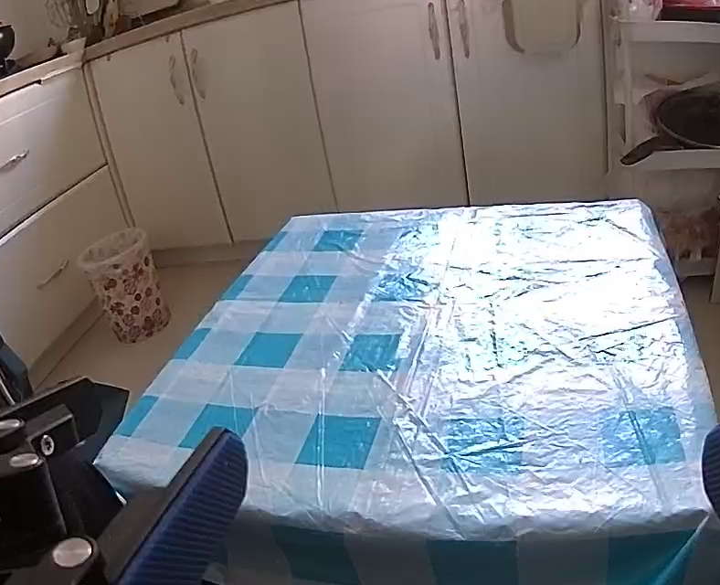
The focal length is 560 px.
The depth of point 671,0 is 91 centimeters.
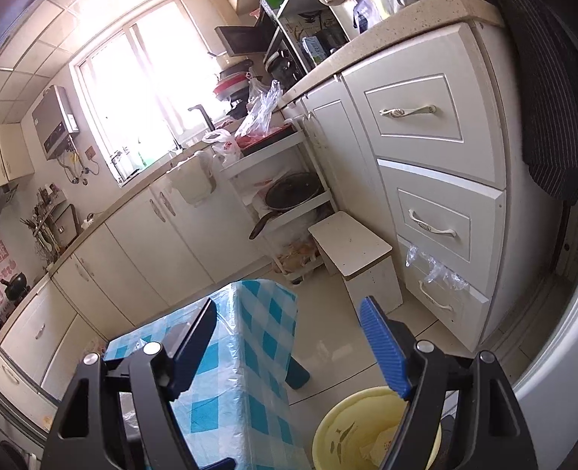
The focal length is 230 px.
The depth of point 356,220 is 88 centimeters.
